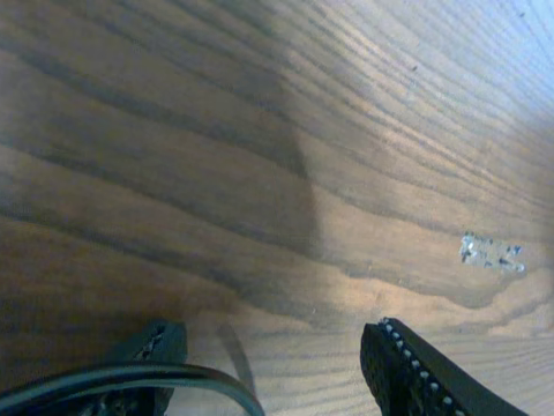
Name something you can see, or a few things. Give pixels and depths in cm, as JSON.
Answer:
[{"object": "small pale scuff", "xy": [491, 251], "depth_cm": 21.2}]

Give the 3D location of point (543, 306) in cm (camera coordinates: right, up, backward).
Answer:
(18.6, -6.9, -26.1)

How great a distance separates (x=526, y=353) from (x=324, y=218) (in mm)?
206

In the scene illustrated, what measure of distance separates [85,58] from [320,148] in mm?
76

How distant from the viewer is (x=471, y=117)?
0.20m

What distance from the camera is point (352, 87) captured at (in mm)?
141

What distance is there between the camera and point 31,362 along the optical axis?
3.11 inches

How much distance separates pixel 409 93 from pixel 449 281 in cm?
9.2

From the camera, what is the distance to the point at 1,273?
2.99 inches

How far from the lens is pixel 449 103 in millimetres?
183

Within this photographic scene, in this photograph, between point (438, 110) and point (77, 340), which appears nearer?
point (77, 340)

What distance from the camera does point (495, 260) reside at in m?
0.21

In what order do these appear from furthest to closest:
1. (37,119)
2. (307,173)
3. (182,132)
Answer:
(307,173) > (182,132) > (37,119)

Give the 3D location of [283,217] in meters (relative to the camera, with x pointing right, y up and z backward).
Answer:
(0.002, -0.003, -0.121)

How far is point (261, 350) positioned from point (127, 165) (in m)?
0.07

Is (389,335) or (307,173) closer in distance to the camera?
(389,335)

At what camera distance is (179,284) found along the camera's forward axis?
0.326ft

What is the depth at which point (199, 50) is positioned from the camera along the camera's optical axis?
0.337 ft
